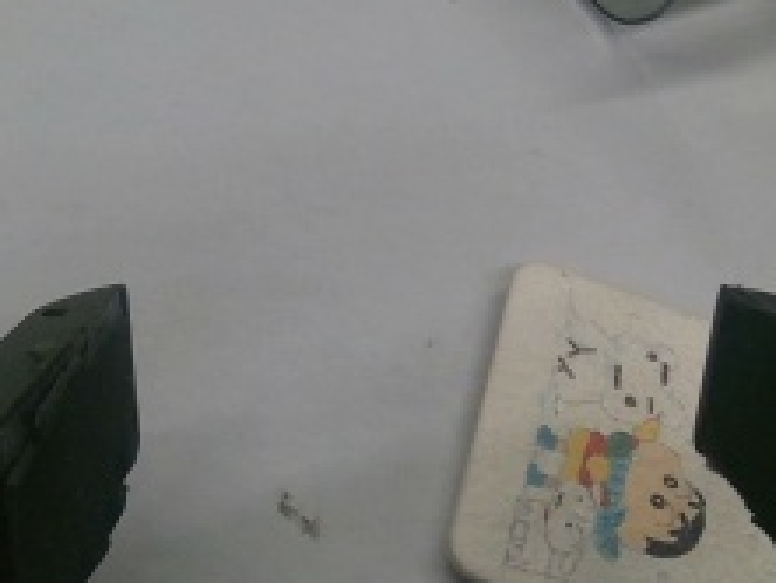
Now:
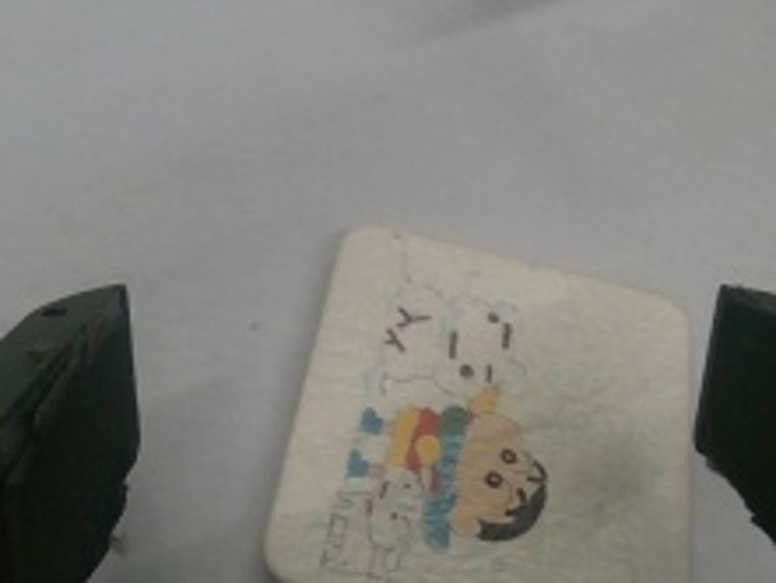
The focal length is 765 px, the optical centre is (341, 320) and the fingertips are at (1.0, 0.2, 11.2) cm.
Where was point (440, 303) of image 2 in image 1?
[604, 338]
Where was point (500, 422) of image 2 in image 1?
[661, 450]
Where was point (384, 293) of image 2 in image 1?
[554, 324]
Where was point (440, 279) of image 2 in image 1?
[604, 317]
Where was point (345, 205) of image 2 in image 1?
[510, 243]
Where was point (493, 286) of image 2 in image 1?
[651, 328]
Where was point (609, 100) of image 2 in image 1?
[741, 173]
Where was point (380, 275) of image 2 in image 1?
[550, 308]
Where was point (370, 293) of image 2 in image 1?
[541, 323]
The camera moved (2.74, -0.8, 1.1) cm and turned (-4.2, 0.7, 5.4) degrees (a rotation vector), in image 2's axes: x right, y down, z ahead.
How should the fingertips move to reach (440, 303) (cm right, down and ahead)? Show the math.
In image 1: (604, 338)
Lens distortion: small
With the camera's turn undone = (604, 338) rotated by (4.2, -0.7, -5.4) degrees = (592, 258)
Parallax in x = 592 - 440 = 152 px
Pixels from centre = 592 - 341 = 251 px
Depth = (focal length * move right - pixels from centre * move ahead) / parallax = (765 * 2.74 - 251 * 1.1) / 152 = (2096.1 - 276.1) / 152 = 1820 / 152 = 12.0 cm
Right of the camera = (x - centre x) * depth / focal length = (440 - 341) * 12.0 / 765 = 1.6 cm
Down from the camera = (y - centre y) * depth / focal length = (303 - 320) * 12.0 / 765 = -0.3 cm
From the fingertips = (right, down, depth) - fingertips = (1.6, -0.3, 12.0) - (1.0, 0.2, 11.2) = (0.6, -0.5, 0.8) cm
Between the fingers? maybe
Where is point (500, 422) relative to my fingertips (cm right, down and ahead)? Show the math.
In image 1: (661, 450)
Lens distortion: small
With the camera's turn undone = (661, 450) rotated by (4.2, -0.7, -5.4) degrees = (656, 363)
Parallax in x = 656 - 500 = 156 px
Pixels from centre = 656 - 341 = 315 px
Depth = (focal length * move right - pixels from centre * move ahead) / parallax = (765 * 2.74 - 315 * 1.1) / 156 = (2096.1 - 346.5) / 156 = 1749.6 / 156 = 11.2 cm
Right of the camera = (x - centre x) * depth / focal length = (500 - 341) * 11.2 / 765 = 2.3 cm
Down from the camera = (y - centre y) * depth / focal length = (422 - 320) * 11.2 / 765 = 1.5 cm
From the fingertips = (right, down, depth) - fingertips = (2.3, 1.5, 11.2) - (1.0, 0.2, 11.2) = (1.3, 1.3, 0.0) cm
Between the fingers? maybe
